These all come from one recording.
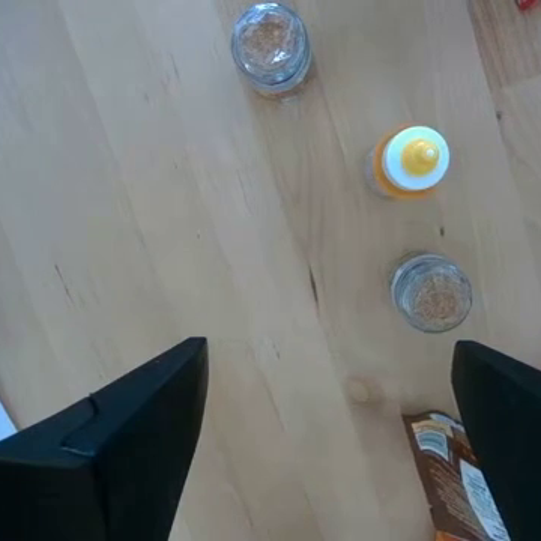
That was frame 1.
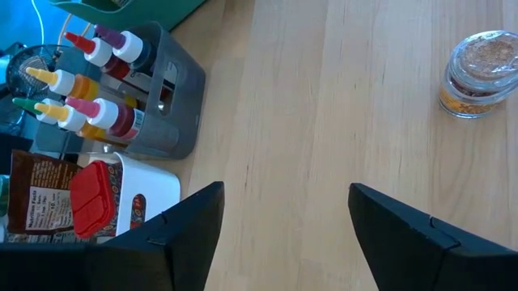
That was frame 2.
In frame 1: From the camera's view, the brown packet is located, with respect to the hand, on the right.
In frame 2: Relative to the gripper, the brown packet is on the left.
